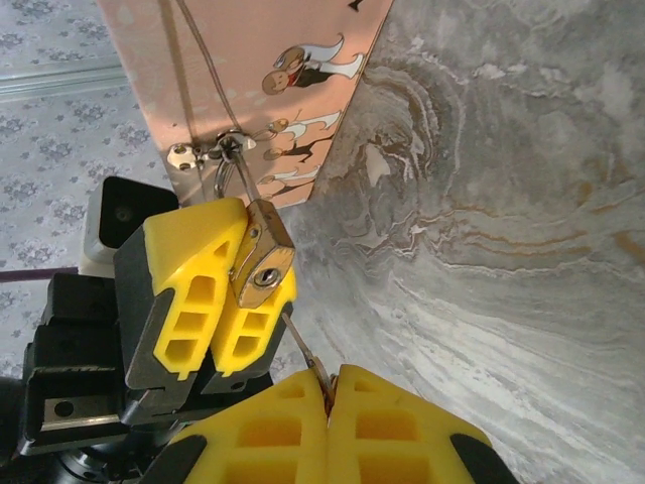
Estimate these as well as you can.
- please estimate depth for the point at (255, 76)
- 5.4 inches
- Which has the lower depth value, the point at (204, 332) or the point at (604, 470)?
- the point at (604, 470)
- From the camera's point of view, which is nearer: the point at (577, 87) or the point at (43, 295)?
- the point at (577, 87)
